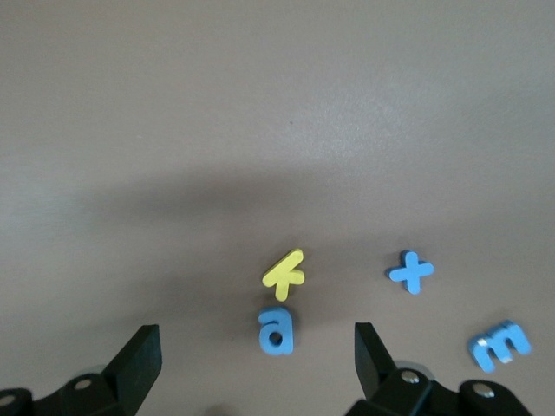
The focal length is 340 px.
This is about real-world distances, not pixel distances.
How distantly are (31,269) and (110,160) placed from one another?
9.9 centimetres

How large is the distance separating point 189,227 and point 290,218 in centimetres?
7.0

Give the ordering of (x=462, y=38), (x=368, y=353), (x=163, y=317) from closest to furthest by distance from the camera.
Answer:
(x=368, y=353) < (x=462, y=38) < (x=163, y=317)

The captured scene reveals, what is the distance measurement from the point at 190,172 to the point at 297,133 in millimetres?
76

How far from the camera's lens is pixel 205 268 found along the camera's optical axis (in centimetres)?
23.5

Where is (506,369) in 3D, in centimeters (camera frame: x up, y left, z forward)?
(-11.6, -16.5, 24.1)

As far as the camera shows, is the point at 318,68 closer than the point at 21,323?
Yes

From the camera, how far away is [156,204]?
230mm

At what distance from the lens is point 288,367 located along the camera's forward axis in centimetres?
24.4

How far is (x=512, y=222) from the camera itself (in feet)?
0.744

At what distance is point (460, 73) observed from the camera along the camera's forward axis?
215 millimetres

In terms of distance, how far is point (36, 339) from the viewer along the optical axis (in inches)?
9.61

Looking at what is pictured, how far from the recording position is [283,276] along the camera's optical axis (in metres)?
0.228

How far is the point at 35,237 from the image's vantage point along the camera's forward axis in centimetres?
23.4

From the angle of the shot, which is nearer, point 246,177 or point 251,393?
point 246,177

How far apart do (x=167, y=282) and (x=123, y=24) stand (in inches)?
6.84

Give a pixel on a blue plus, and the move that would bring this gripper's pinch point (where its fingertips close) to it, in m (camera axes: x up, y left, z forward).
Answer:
(412, 273), offset (0.017, -0.100, 0.062)

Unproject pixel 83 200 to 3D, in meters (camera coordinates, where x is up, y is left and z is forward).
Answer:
(0.006, 0.135, 0.230)
